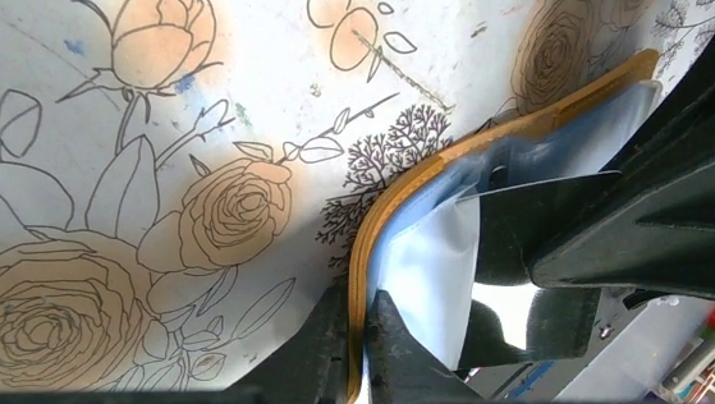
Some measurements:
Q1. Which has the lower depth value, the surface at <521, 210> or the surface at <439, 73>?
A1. surface at <439, 73>

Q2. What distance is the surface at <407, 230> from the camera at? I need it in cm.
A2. 14.4

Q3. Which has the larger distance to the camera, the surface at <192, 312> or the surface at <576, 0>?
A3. surface at <576, 0>

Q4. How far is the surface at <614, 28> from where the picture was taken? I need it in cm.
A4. 17.8

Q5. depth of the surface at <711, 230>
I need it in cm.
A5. 14.3

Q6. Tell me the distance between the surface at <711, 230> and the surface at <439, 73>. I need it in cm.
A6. 8.4

